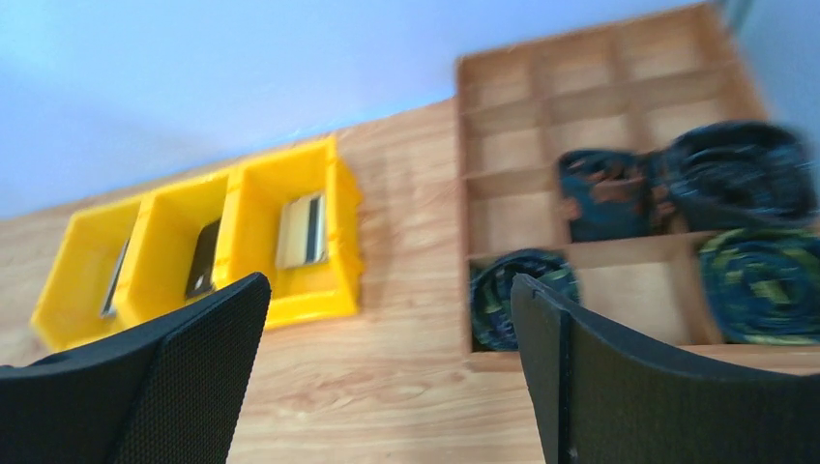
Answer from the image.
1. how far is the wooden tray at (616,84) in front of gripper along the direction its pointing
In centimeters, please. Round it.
29 centimeters
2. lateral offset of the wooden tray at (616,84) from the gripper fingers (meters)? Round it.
0.21 meters right
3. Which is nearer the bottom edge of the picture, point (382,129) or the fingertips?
the fingertips
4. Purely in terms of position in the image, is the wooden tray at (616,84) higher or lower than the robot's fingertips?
higher
